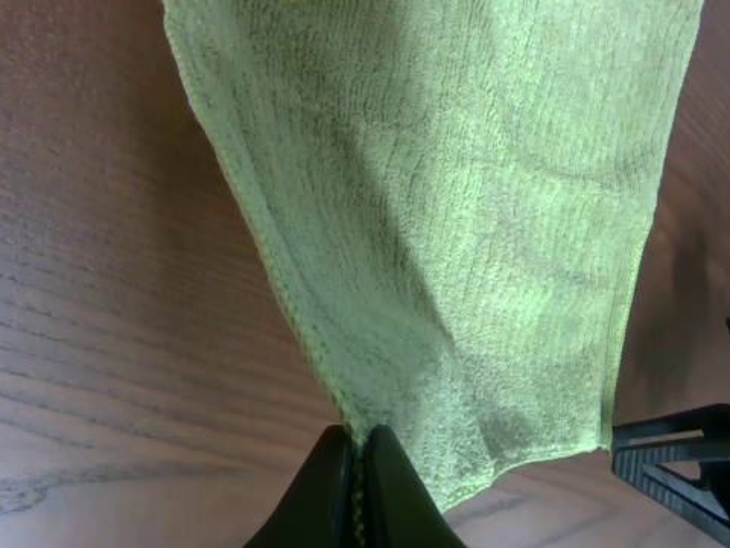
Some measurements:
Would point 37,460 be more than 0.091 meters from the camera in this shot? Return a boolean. True
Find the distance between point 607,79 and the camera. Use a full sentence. Point 607,79 sits 0.272 meters from the camera.
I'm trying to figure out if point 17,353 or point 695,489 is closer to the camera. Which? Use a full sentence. Measured from the camera, the closer of point 17,353 and point 695,489 is point 17,353.
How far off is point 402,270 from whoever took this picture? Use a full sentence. Looking through the camera, point 402,270 is about 0.210 meters away.
